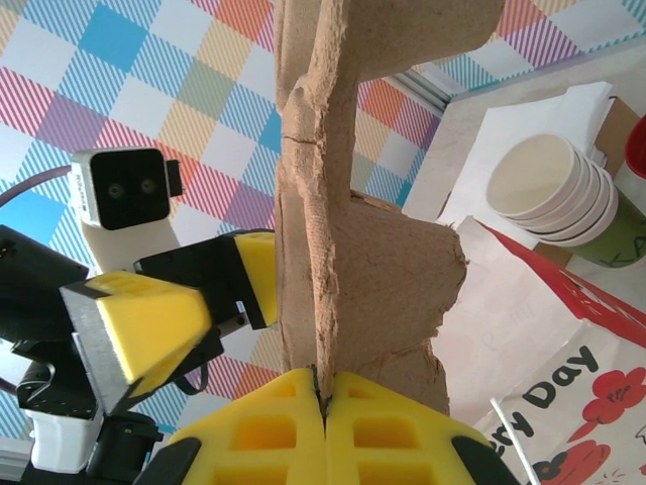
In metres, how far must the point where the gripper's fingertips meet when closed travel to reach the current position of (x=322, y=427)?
0.03

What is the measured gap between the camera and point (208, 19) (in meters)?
0.75

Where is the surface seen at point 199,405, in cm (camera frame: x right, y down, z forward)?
(-24.8, 33.7, 82.2)

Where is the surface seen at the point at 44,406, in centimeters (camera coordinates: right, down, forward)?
(-20.7, 12.3, 29.8)

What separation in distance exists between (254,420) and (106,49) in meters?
0.82

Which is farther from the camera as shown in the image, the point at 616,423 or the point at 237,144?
the point at 237,144

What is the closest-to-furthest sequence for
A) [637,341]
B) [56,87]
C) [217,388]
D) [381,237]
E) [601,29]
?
[381,237] → [637,341] → [601,29] → [56,87] → [217,388]

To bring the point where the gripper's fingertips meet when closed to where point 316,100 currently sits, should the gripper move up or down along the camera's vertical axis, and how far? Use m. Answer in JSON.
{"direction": "up", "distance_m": 0.064}

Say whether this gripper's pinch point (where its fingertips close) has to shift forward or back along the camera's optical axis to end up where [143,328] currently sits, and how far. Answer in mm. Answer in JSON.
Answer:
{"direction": "forward", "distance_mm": 55}

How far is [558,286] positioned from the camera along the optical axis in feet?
0.70

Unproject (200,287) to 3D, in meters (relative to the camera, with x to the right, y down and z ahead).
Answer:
(-0.071, 0.026, 0.239)

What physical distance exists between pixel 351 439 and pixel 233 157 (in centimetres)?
78.1

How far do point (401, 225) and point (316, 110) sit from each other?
35 millimetres

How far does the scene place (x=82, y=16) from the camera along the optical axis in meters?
0.68

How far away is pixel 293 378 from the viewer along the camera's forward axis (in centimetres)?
8.5

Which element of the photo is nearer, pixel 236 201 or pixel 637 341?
pixel 637 341

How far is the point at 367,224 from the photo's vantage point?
91mm

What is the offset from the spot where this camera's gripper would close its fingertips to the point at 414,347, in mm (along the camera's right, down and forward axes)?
(25, -7, 15)

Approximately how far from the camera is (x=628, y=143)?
14.04 inches

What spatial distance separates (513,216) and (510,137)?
26.1 cm

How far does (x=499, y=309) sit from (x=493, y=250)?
2.62 inches

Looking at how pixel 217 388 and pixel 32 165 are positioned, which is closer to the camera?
pixel 32 165

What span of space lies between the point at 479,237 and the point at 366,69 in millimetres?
226

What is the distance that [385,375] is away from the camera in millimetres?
103

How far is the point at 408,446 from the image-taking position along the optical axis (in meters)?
0.07

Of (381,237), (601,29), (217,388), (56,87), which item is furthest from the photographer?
(217,388)

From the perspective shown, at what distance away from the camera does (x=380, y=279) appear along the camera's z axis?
0.305 feet
